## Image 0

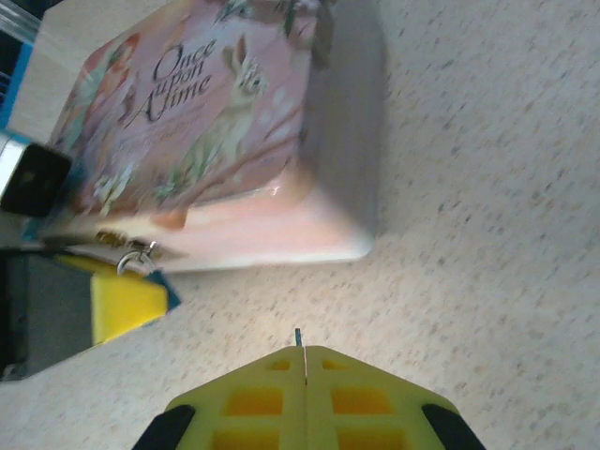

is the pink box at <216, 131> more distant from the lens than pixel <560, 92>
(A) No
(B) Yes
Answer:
A
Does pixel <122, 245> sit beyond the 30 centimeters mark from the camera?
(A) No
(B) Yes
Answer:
A
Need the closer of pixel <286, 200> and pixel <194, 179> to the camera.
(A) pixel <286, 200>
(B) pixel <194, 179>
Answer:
A
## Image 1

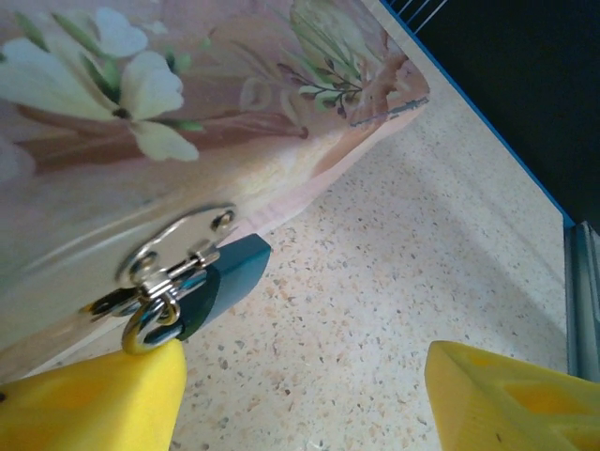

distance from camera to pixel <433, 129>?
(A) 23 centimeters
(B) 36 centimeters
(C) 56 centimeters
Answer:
B
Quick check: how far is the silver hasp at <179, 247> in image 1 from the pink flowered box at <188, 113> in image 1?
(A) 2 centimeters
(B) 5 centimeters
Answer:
A
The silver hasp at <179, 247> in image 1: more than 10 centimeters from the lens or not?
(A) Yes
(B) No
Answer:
B
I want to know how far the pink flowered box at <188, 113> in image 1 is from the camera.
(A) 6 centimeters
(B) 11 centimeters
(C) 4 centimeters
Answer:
A
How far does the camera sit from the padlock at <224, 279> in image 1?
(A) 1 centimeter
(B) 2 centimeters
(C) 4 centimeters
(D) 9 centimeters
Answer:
D
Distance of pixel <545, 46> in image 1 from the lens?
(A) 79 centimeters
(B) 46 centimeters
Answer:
B
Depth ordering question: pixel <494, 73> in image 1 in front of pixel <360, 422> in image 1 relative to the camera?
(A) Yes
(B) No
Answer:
B
